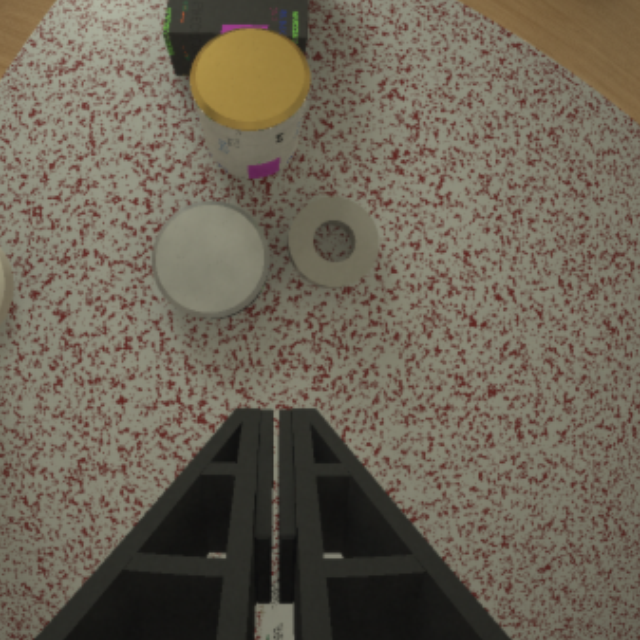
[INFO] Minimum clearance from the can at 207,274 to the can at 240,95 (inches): 1.1 inches
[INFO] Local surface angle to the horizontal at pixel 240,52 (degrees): 0 degrees
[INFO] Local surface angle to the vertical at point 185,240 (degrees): 90 degrees
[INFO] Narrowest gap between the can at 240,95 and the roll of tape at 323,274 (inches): 1.5 inches
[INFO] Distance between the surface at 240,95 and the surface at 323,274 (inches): 5.7 inches
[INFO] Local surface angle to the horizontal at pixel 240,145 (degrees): 90 degrees
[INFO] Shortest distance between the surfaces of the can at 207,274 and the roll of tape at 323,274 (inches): 0.6 inches
